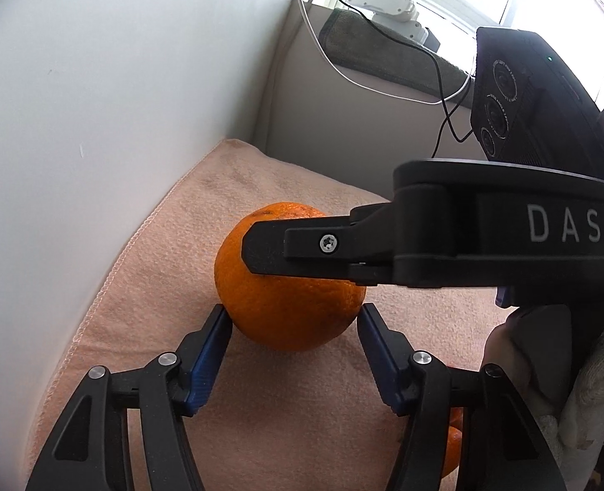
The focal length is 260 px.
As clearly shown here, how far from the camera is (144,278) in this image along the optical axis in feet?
0.410

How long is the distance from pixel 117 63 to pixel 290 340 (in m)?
0.136

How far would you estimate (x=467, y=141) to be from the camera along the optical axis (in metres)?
0.315

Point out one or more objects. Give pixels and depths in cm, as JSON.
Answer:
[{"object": "dark cloth", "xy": [387, 53], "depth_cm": 26.1}, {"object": "white wall", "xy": [90, 131], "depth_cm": 6.8}, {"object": "pink towel", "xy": [282, 432], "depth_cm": 10.0}]

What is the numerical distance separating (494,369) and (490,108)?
10.1 cm

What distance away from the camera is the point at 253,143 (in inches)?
15.53

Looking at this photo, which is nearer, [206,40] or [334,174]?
[206,40]

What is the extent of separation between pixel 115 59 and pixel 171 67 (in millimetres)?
48

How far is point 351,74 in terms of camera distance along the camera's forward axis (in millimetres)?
295

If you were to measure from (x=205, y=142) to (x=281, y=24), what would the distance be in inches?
8.39

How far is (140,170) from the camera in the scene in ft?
0.396

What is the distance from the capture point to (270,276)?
92mm

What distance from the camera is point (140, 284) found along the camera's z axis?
4.80 inches

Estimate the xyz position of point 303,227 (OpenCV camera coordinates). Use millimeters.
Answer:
(0, -5, 78)

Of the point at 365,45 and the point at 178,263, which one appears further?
the point at 365,45

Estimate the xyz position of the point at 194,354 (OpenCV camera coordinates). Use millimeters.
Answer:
(-36, 37, 75)

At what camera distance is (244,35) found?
167mm

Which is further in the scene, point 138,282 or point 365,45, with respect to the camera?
point 365,45
